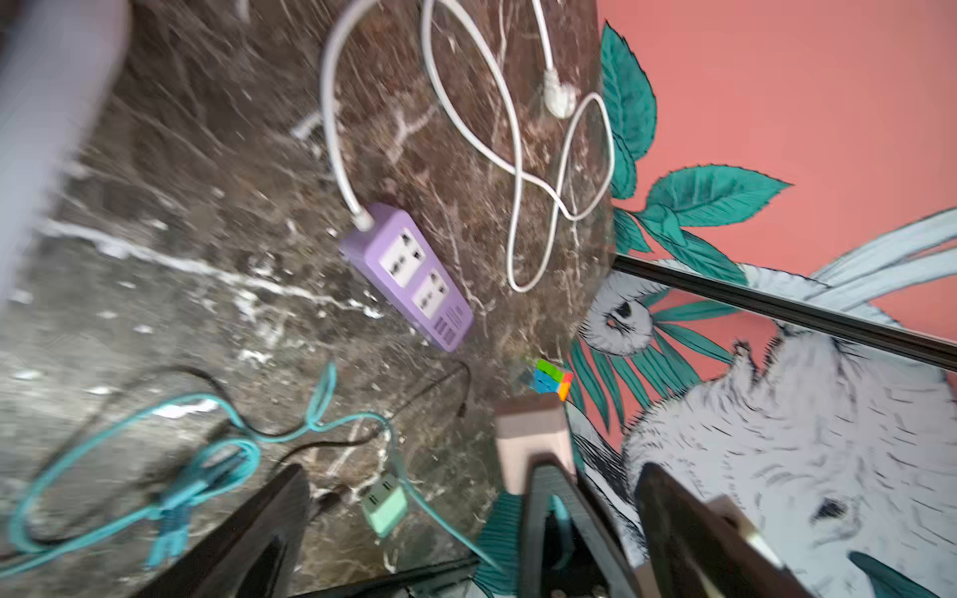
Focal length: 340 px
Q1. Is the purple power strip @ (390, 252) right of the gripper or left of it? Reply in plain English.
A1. To reach the purple power strip @ (390, 252), the hand has to go left.

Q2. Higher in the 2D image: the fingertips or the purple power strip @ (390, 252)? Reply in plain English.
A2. In the 2D image, the purple power strip @ (390, 252) appears higher than the fingertips.

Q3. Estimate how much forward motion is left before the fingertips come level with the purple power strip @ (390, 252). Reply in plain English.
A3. Moving straight along its axis, the tool tip reaches the level of the purple power strip @ (390, 252) after 175 millimetres.

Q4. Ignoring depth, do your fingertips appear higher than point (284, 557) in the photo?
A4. Yes.

